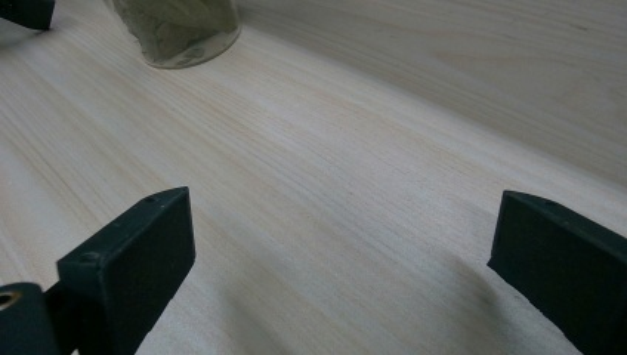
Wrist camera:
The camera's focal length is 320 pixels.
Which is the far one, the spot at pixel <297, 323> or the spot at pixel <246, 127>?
the spot at pixel <246, 127>
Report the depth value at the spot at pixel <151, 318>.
6.7 centimetres
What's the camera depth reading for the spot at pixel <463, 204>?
11.8 centimetres
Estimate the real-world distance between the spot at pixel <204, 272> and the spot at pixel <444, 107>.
12.2 centimetres
